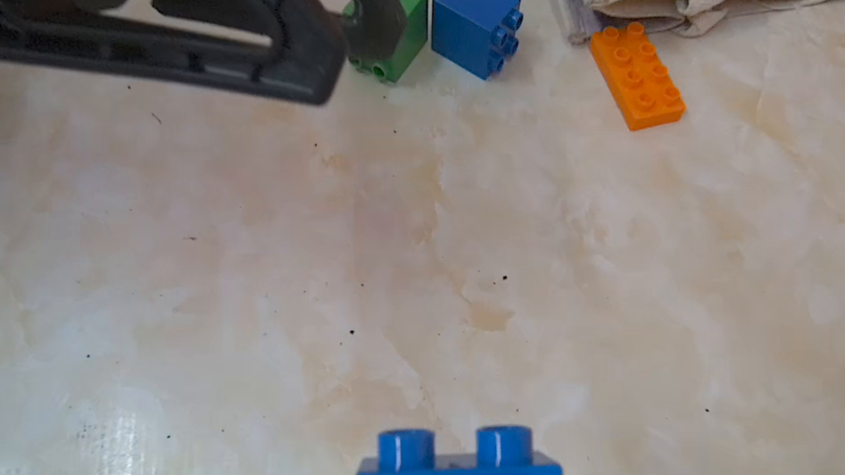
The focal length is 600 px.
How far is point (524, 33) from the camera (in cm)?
36.4
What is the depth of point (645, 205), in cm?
32.0
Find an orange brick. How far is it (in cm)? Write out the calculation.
Pixel: (639, 80)
Opposite edges: (612, 28), (661, 123)
Apparent size = √((661 − 612)² + (123 − 28)²) = 107 px
Actual size ≈ 6.4 cm
Distance from the camera = focal length × actual size ÷ apparent size = 600 × 6.4 ÷ 107 = 35.9 cm
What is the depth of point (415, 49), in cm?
34.8
